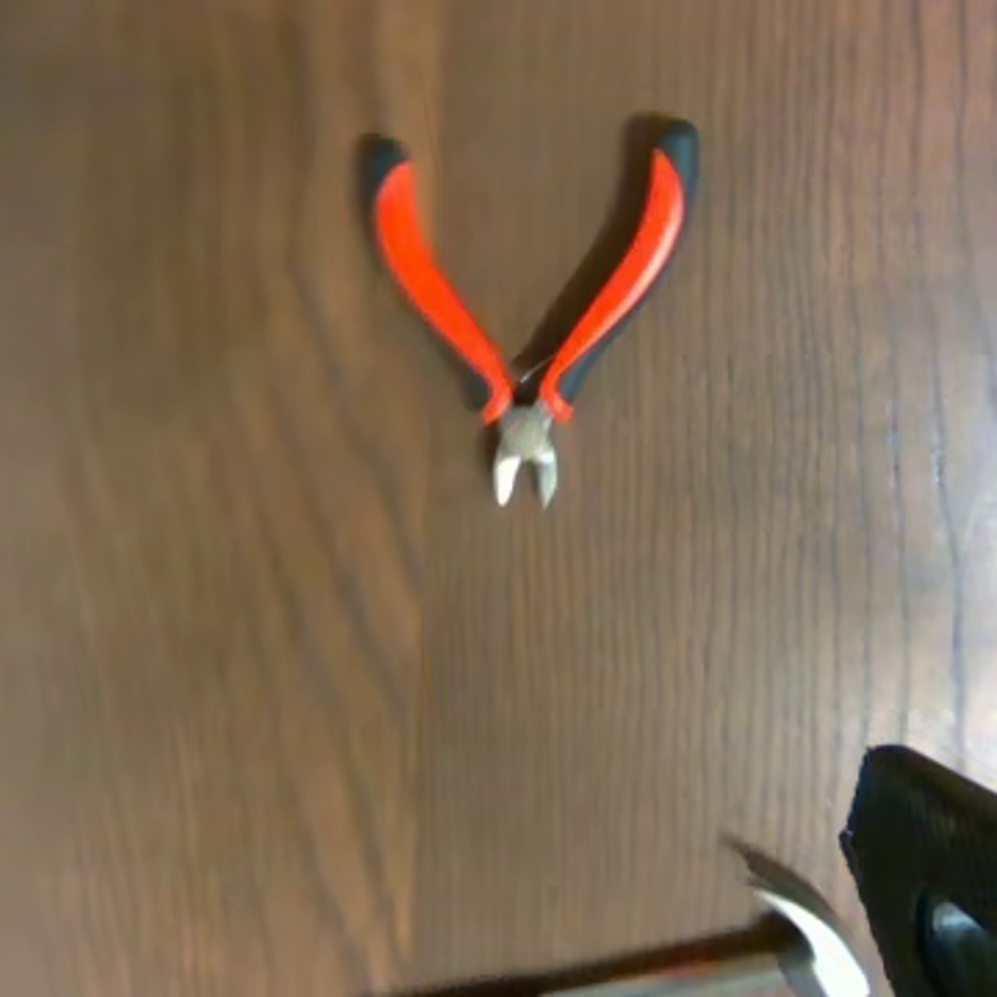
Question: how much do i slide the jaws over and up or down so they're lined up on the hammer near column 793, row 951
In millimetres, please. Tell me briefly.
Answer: Move 120 mm to the right and 178 mm down.

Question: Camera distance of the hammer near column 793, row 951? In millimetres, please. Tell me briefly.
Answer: The depth is 283 mm.

